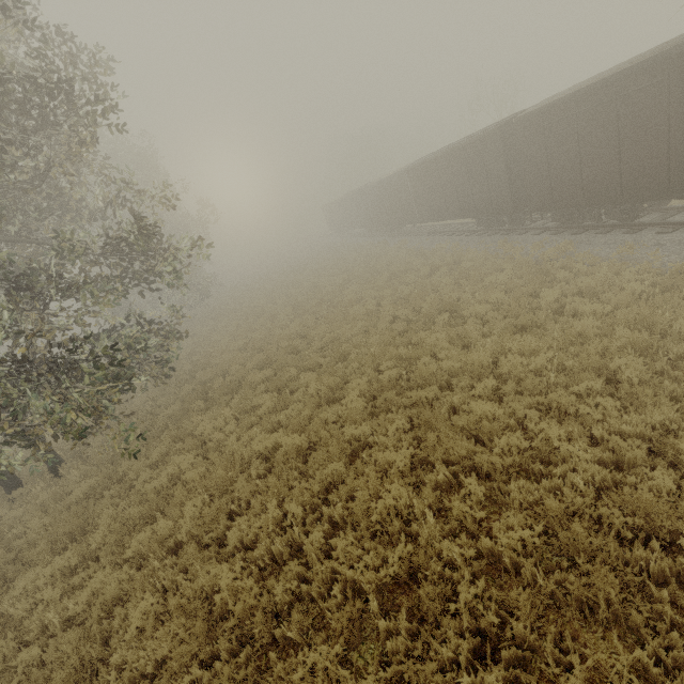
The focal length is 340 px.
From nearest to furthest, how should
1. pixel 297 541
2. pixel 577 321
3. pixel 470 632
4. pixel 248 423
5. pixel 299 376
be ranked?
pixel 470 632 < pixel 297 541 < pixel 577 321 < pixel 248 423 < pixel 299 376

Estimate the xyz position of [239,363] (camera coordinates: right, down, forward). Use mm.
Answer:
(-4381, 940, 14680)

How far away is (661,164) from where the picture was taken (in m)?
9.60

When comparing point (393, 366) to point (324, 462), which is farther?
point (393, 366)

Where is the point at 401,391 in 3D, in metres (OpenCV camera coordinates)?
(1.54, 1.29, 8.87)

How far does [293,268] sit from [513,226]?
24.4 metres

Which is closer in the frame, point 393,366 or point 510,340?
point 510,340

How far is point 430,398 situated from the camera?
25.2 feet

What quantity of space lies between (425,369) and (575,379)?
10.0 feet

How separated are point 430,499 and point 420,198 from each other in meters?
21.2

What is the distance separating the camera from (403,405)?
8320 mm

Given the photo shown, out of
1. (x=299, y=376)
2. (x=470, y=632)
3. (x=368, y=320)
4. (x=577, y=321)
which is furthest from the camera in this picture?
(x=368, y=320)

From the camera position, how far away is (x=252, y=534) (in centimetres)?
624

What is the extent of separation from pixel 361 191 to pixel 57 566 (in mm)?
32644

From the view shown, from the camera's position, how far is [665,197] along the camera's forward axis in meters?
9.84

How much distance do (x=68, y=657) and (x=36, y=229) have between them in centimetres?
1003

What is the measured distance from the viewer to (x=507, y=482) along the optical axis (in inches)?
221

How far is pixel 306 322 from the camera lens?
55.4ft

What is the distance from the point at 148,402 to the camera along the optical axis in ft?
49.1

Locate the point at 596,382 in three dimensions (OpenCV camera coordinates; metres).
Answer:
(4.82, 0.76, 6.46)

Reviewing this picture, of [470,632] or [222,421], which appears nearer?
[470,632]

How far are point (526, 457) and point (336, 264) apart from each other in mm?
25425
